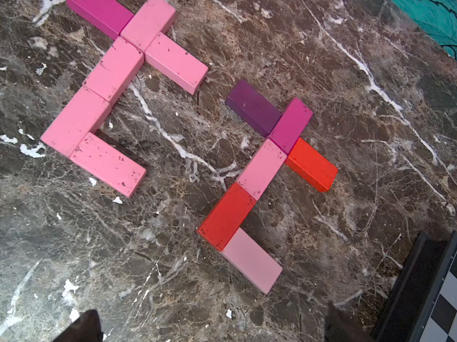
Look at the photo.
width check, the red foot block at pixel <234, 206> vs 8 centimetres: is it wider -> nope
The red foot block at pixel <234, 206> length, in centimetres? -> 6.0
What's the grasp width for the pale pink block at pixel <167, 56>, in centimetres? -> 3.2
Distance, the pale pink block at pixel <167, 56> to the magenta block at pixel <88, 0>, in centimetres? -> 9.0
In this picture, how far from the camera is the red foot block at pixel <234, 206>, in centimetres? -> 24.4
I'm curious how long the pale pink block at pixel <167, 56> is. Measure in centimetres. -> 6.2
